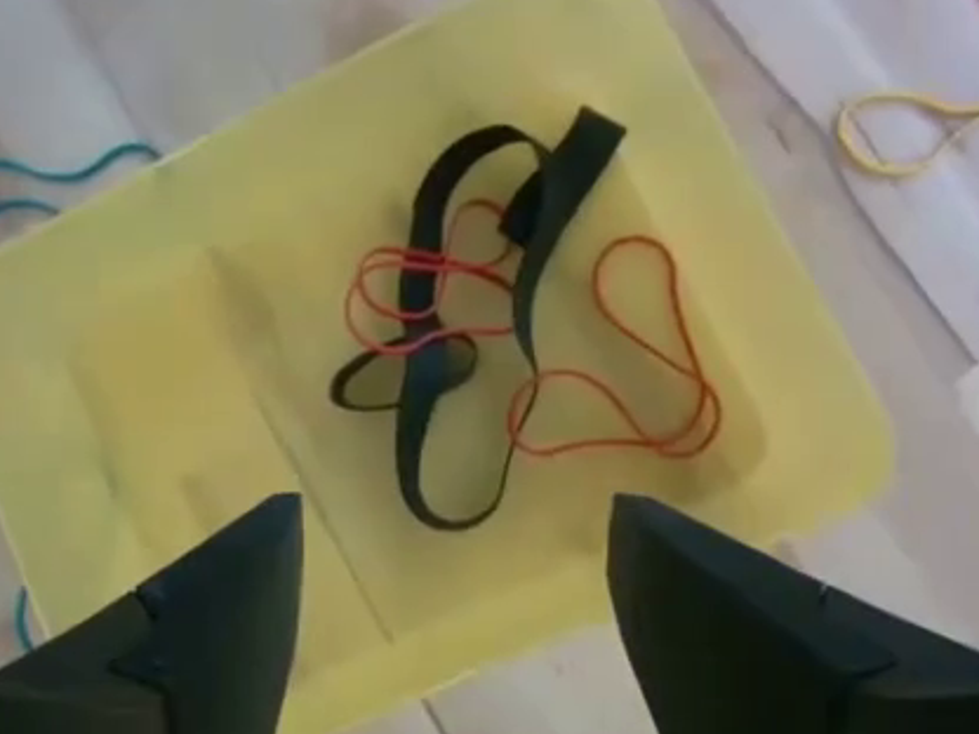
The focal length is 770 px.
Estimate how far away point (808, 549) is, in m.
0.270
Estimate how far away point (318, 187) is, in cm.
30.2
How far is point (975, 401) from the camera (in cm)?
26.5
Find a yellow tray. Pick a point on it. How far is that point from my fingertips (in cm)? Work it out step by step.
Where the fingertips would meet: at (471, 537), depth ~ 10.9 cm
Yellow tray: at (142, 339), depth ~ 30.9 cm
Forward = object depth - fingertip depth = 30.9 - 10.9 = 20.0 cm
Right of the fingertips ~ -11.3 cm
Down from the fingertips ~ -4.5 cm
Straight-line distance = sqrt(forward**2 + right**2 + down**2) = sqrt(20.0**2 + (-11.3)**2 + (-4.5)**2) = 23.4 cm
